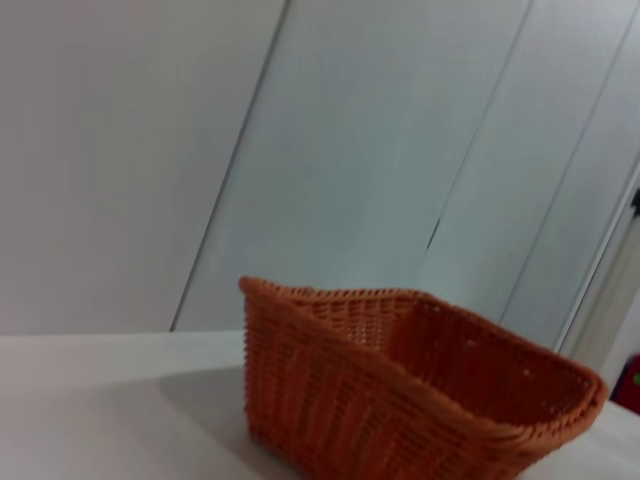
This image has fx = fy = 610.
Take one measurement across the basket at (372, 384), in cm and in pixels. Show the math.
True size: about 24.7 cm
Edges: (245, 375), (603, 403)
Apparent size = sqrt((603 - 245)^2 + (403 - 375)^2) = 359 px
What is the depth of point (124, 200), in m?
0.436
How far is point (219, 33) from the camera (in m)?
0.432
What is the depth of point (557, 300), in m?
1.227
